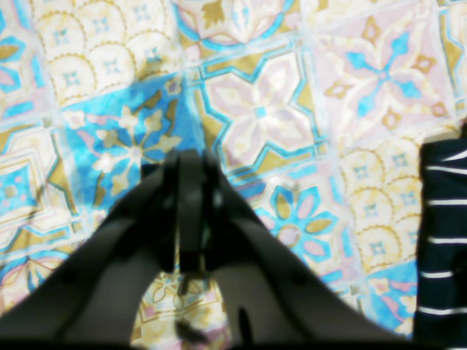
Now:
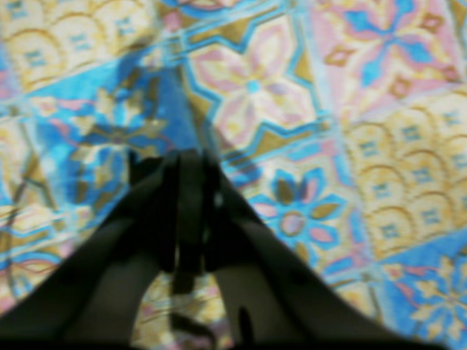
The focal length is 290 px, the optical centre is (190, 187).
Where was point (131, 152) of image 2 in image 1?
[148, 164]
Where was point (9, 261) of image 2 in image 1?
[27, 257]
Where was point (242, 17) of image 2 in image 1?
[255, 52]
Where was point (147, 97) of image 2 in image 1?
[165, 117]
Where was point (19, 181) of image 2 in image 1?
[43, 184]
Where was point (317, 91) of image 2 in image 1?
[317, 119]
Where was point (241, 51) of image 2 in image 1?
[252, 81]
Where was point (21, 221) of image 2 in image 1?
[42, 221]
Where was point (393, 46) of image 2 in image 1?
[387, 83]
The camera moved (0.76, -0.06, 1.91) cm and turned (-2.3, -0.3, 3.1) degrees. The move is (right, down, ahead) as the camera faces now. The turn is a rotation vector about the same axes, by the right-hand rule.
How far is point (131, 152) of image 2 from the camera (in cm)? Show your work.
In image 1: (148, 164)
Lens distortion: small
Corrected for the turn = (148, 164) rotated by (2.3, 0.3, -3.1) degrees = (148, 155)
Parallax in x = 148 - 131 = 17 px
Pixels from centre = 148 - 190 = -42 px
Depth = (focal length × move right - pixels from centre × move ahead) / parallax = (290 × 0.76 - (-42) × 1.91) / 17 = (220.4 - (-80.22)) / 17 = 300.62 / 17 = 17.7 cm
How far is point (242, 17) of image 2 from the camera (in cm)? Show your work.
In image 1: (255, 52)
Lens distortion: small
Corrected for the turn = (255, 52) rotated by (2.3, 0.3, -3.1) degrees = (250, 34)
Parallax in y = 34 - 17 = 17 px
Pixels from centre = 34 - 187 = -153 px
Depth = (focal length × move down - pixels from centre × move ahead) / parallax = (290 × (-0.06) - (-153) × 1.91) / 17 = (-17.4 - (-292.23)) / 17 = 274.83 / 17 = 16.2 cm
